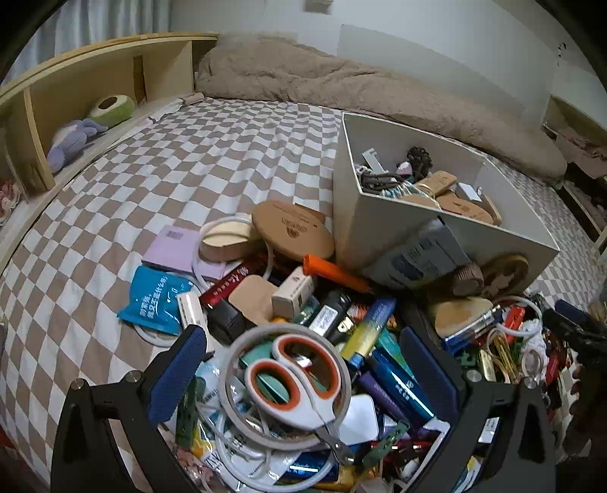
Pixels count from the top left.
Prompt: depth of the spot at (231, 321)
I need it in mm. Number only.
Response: 178

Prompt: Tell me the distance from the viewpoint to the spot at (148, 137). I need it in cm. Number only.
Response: 43.1

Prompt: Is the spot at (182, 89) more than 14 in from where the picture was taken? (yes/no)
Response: Yes.

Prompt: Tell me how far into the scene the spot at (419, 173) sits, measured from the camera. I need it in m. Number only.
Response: 0.344

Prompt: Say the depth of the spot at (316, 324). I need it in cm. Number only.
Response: 18.2

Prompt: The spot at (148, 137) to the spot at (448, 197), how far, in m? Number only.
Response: 0.661

